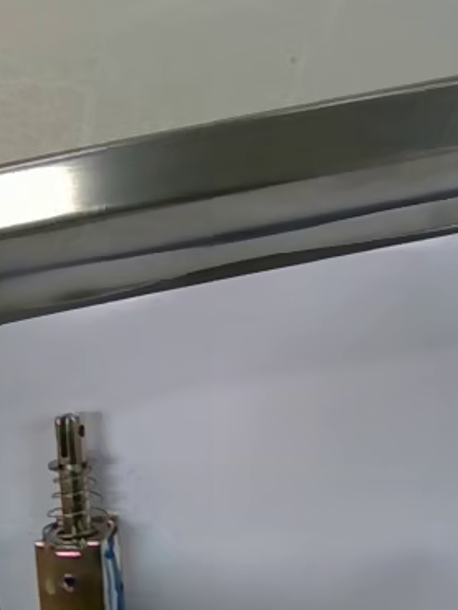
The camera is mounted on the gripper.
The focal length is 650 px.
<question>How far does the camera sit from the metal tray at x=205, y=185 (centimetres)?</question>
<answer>10.7</answer>
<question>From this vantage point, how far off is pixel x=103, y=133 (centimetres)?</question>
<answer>13.7</answer>
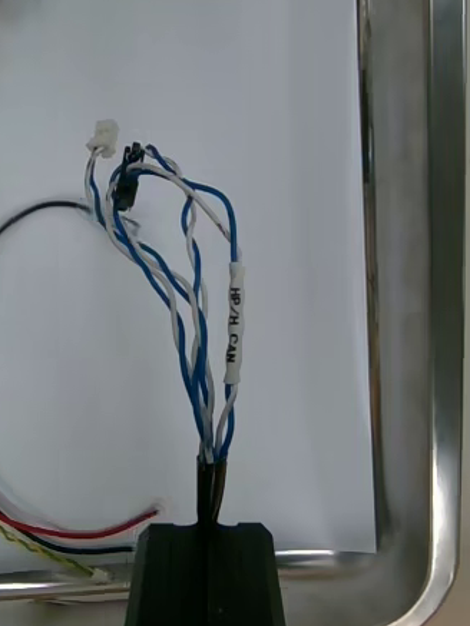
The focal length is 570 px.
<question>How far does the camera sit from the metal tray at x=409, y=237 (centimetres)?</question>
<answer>18.7</answer>
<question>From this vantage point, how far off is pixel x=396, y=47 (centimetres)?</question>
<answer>17.0</answer>
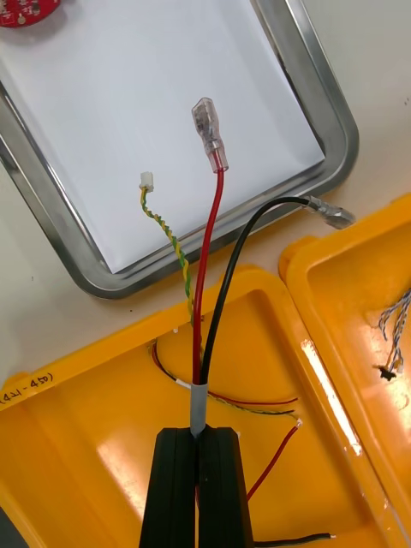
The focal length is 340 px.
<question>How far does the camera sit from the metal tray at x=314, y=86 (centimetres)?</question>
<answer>25.8</answer>
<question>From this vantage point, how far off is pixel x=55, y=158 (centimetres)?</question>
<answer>29.7</answer>
